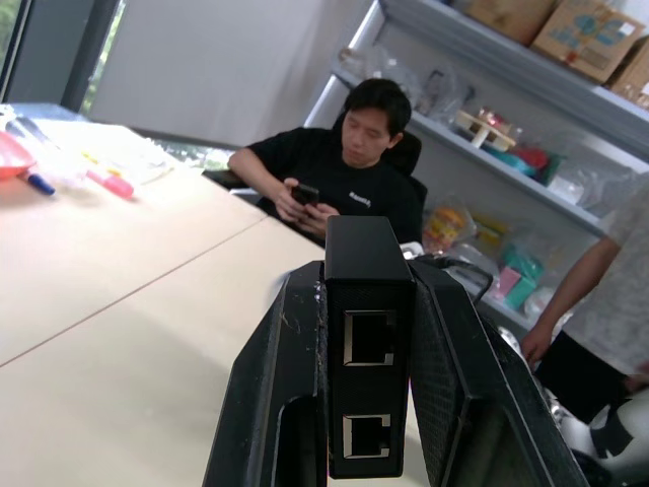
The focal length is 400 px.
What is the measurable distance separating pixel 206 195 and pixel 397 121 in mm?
693

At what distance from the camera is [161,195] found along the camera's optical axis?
0.63 meters

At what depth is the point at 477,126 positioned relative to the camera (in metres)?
1.60

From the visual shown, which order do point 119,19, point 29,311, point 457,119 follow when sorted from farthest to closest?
point 457,119 → point 119,19 → point 29,311

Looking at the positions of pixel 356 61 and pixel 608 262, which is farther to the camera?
pixel 356 61

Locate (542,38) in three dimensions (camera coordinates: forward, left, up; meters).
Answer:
(1.377, -0.762, 0.726)

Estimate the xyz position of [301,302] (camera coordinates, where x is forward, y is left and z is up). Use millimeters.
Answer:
(72, 4, -10)

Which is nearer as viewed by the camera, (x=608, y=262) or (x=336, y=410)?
(x=336, y=410)

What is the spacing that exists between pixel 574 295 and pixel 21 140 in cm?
117.2

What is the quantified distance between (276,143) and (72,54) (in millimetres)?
635

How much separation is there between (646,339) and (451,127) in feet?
3.43

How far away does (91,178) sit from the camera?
0.54 metres

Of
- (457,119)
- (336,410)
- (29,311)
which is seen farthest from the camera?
(457,119)

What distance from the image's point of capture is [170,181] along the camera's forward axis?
690mm

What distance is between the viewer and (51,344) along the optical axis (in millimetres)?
296

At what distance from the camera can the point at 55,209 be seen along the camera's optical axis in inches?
17.41

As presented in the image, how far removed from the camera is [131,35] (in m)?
0.83

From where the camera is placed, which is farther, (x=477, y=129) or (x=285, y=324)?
(x=477, y=129)

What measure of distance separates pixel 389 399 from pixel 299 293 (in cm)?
3.4

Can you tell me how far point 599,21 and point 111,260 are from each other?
1626 mm

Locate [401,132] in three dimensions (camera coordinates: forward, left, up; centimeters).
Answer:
(124.8, -24.2, 35.4)

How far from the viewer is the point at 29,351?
0.929 feet

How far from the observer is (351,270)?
85 millimetres
